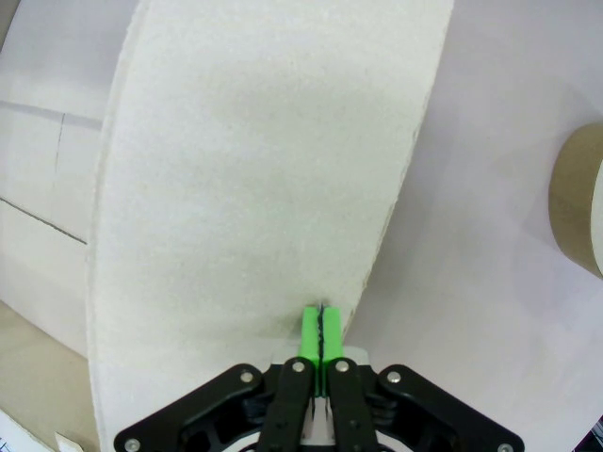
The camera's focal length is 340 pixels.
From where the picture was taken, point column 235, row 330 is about 12.9cm away.
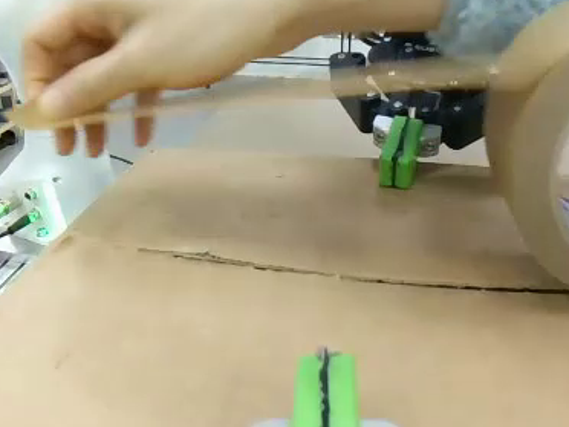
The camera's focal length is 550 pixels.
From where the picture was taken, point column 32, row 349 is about 18.0cm away.
